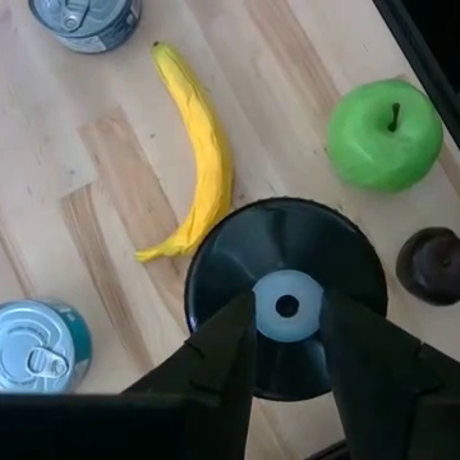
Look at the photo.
### Estimate the green apple's real width, not how big it looks in the image.
roughly 7.6 cm

### depth check: the black disc vs the banana, which is farther
the banana

### Estimate the true distance between the can near (x=28, y=346) and the black disc near (x=284, y=234).
roughly 26.7 cm

